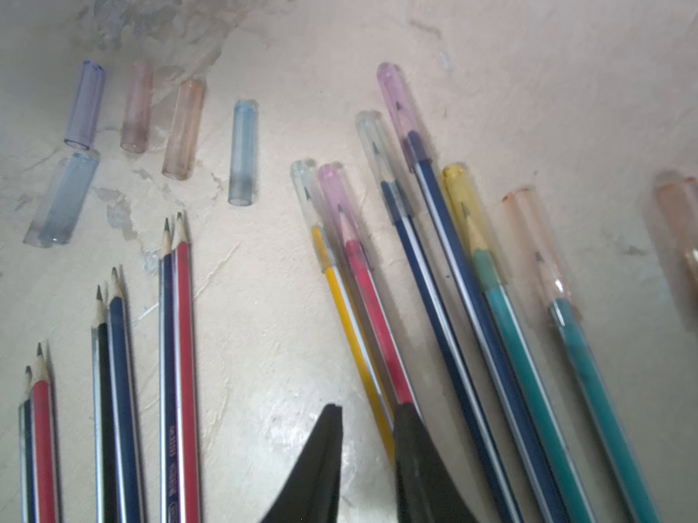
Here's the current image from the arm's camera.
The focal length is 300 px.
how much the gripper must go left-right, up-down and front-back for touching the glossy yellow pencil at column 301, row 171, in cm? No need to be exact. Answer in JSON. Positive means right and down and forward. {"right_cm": -3, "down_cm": -6, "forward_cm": 8}
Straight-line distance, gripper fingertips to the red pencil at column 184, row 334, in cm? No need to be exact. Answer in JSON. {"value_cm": 9}
